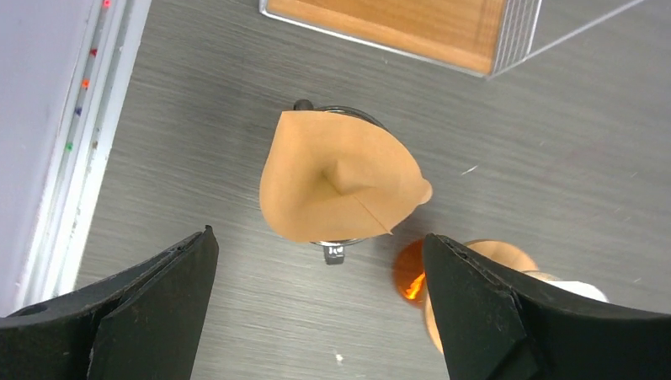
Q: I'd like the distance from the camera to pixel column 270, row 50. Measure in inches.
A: 17.1 inches.
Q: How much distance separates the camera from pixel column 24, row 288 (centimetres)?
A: 40.1 centimetres.
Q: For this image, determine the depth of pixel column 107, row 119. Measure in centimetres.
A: 40.8 centimetres.
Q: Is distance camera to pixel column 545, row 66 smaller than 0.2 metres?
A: No.
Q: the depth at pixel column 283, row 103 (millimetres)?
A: 439 millimetres.
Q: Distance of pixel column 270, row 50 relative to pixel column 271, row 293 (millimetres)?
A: 293 millimetres.
